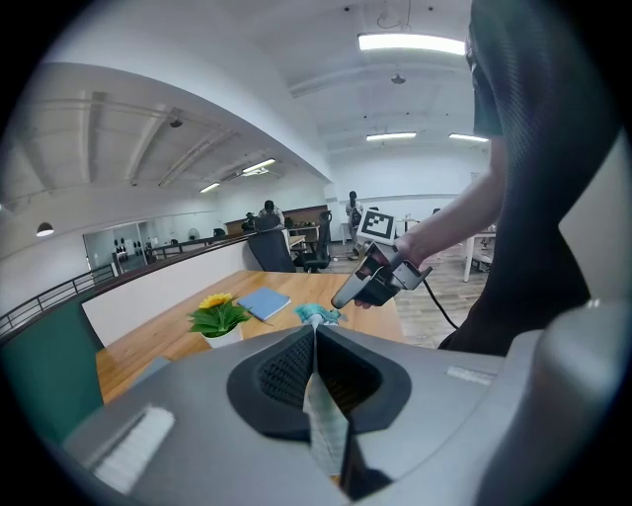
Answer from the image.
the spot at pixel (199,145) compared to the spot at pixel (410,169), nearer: the spot at pixel (199,145)
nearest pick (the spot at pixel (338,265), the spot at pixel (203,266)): the spot at pixel (203,266)
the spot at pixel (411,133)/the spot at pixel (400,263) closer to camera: the spot at pixel (400,263)
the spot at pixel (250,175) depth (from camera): 494 cm
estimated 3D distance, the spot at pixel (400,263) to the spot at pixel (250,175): 608 cm
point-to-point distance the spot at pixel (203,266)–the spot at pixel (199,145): 420 cm
